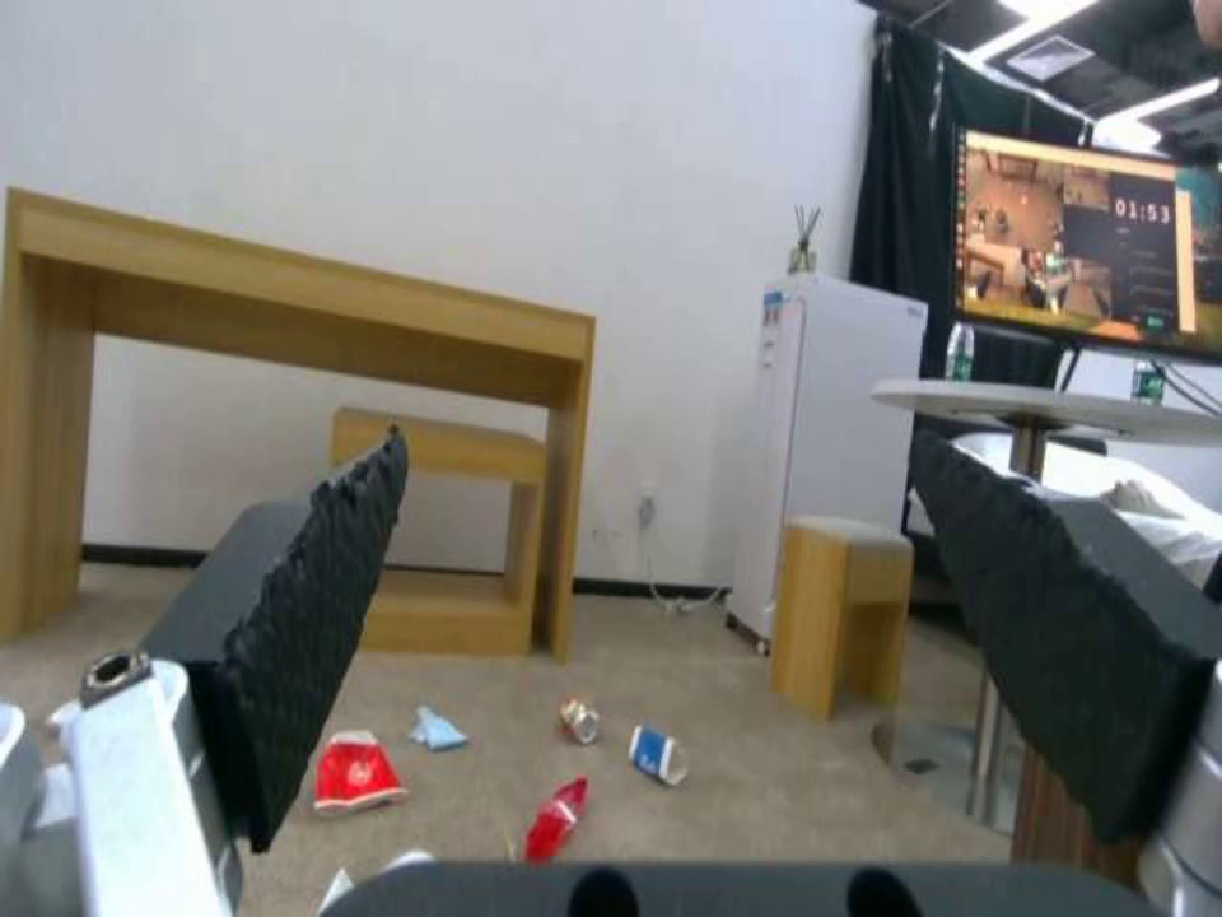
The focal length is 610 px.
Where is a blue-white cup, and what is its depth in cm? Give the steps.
Position in the image: (656, 753)
Opposite edges: (630, 741), (686, 769)
Size in pixels = sqrt((686 - 630)^2 + (769 - 741)^2) = 63 px
True size ≈ 12.8 cm
Distance from the camera = focal length * true size / size in pixels = 610 * 12.8 / 63 = 123.9 cm
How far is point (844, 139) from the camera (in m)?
2.762
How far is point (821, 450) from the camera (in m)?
2.121
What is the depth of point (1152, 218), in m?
1.282
